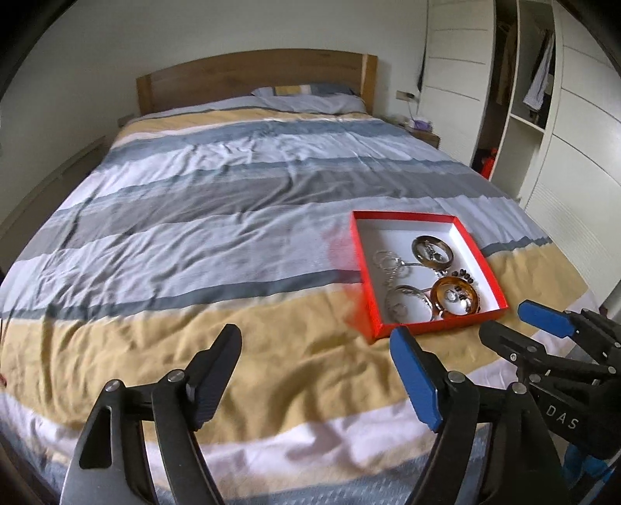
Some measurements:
the point at 304,360 depth value:
9.0 inches
depth to the point at 202,154:
27.6 inches
point-to-point distance the point at 222,148–the point at 304,360:
31.1 inches
Euclidean the point at 186,107–the point at 313,281:
61.2 inches
the point at 186,107 depth value:
44.6 inches
